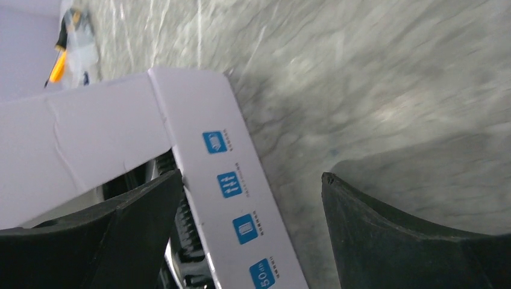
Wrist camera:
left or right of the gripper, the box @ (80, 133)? left
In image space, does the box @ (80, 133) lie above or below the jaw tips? above
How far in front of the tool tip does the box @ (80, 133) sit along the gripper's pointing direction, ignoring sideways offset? ~1 cm
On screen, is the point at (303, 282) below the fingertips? yes
